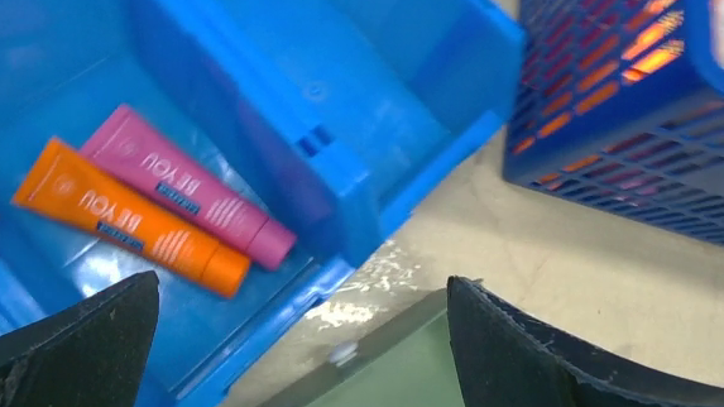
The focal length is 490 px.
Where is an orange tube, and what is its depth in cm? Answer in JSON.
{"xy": [65, 188], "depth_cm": 30.3}
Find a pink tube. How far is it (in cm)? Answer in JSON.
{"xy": [126, 147], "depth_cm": 32.0}
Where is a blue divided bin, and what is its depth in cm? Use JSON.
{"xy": [301, 39], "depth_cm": 38.6}
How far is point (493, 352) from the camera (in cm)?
10.8
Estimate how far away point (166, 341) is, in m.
0.307
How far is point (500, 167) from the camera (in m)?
0.402
